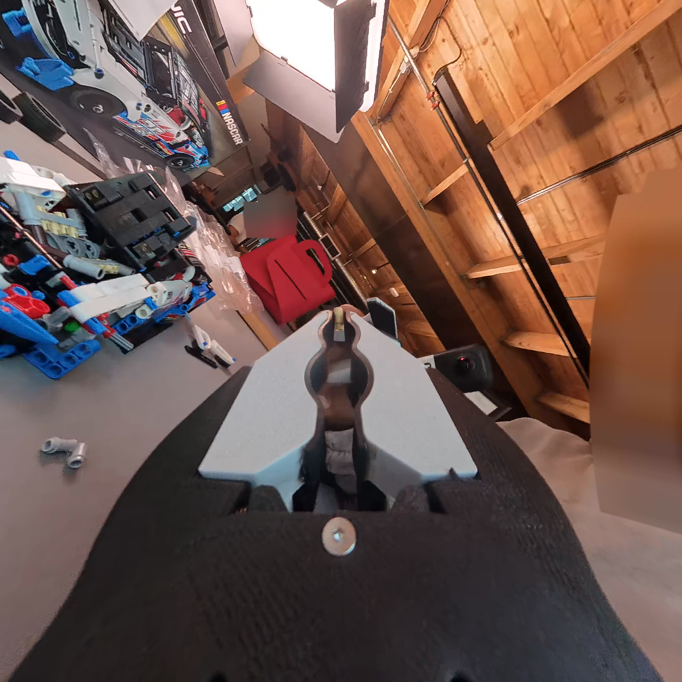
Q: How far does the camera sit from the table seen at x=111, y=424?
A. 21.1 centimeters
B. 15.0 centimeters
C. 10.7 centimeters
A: B
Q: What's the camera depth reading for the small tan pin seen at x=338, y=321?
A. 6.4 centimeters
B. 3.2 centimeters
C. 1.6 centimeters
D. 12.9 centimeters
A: D
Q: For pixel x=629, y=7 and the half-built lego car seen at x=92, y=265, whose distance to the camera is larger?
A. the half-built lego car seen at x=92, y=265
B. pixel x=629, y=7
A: B
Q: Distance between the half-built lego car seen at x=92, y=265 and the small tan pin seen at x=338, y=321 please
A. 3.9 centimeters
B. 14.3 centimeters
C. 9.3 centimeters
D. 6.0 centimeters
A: B
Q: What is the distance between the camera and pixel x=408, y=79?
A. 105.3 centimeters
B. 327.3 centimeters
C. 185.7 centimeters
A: B
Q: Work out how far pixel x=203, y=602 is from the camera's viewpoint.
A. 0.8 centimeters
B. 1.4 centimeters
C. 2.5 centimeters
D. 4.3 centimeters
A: D
